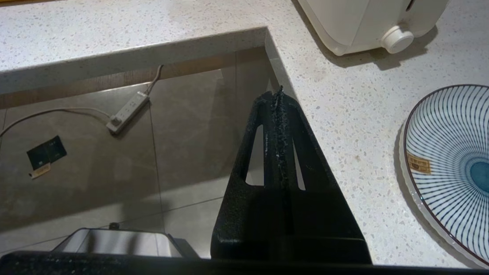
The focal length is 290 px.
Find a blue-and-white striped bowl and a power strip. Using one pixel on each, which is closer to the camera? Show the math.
Blue-and-white striped bowl: at (465, 132), depth ≈ 29.3 cm
Power strip: at (122, 117), depth ≈ 122.8 cm
Depths: 29.3 < 122.8
Closer to the camera: blue-and-white striped bowl
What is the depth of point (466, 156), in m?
0.283
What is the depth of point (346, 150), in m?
0.287
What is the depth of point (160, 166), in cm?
115.8
